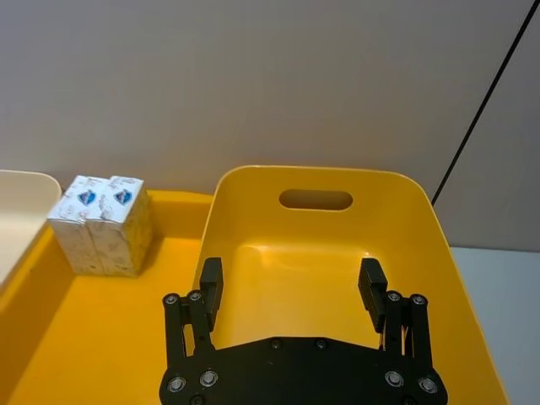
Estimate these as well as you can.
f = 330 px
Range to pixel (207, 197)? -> 37.5 cm
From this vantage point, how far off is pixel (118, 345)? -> 32.6 cm
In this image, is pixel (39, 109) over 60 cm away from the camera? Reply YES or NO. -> NO
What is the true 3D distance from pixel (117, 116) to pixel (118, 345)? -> 22.6 cm
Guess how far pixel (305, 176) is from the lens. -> 34.6 cm
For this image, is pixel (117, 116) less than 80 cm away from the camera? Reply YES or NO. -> YES
